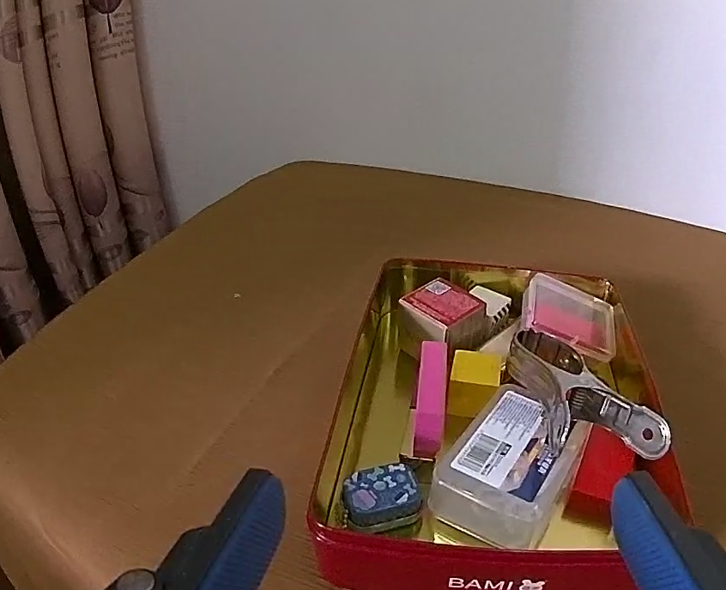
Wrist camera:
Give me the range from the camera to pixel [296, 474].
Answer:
Approximately 29.5 cm.
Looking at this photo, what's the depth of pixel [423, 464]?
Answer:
Approximately 27.4 cm.
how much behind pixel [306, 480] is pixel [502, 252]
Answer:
Approximately 21.0 cm.
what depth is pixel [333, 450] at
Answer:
Approximately 25.8 cm.
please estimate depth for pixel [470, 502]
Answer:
Approximately 23.0 cm.
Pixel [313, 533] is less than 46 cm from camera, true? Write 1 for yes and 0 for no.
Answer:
1
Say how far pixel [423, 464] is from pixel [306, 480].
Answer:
Approximately 6.9 cm.
